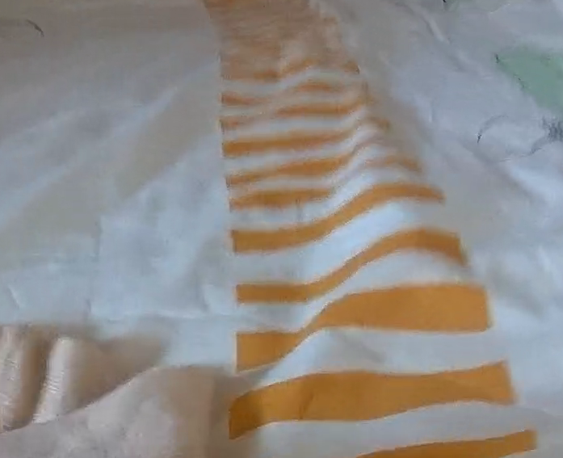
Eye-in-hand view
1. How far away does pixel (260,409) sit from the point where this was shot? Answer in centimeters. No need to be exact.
Relative to the camera, pixel (260,409) sits at a depth of 18 centimeters.
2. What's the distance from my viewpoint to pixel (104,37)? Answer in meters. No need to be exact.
From the lens, pixel (104,37) is about 0.49 meters away.
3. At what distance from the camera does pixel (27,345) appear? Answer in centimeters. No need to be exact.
Pixel (27,345) is at a depth of 20 centimeters.
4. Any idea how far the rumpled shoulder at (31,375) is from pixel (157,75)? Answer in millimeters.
The 3D distance between the rumpled shoulder at (31,375) and pixel (157,75) comes to 271 millimeters.
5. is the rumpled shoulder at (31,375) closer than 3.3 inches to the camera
No
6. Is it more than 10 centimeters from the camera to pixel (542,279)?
Yes
